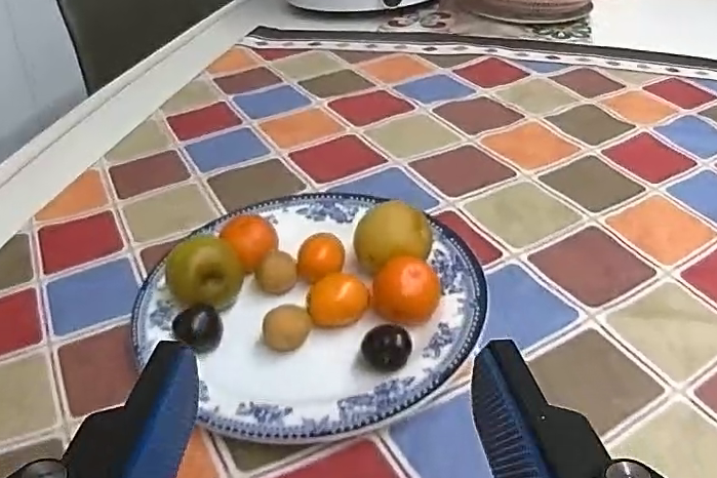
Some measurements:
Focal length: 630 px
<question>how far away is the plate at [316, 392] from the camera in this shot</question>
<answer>12.8 inches.</answer>
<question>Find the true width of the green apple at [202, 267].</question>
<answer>1.9 inches.</answer>
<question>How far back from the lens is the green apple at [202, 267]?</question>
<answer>14.5 inches.</answer>
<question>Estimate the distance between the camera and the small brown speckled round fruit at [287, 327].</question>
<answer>13.7 inches.</answer>
